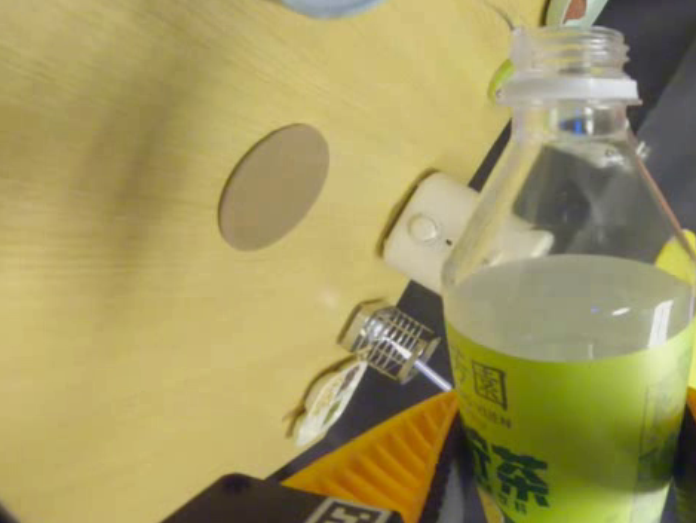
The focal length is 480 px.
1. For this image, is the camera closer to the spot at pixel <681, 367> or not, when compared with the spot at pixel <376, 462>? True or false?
True.
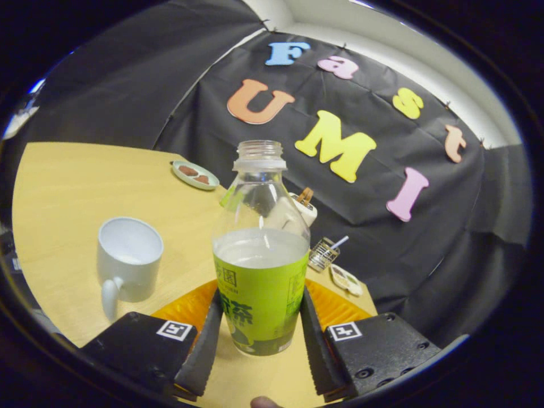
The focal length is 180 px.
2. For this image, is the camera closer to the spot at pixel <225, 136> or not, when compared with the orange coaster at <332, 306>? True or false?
False.
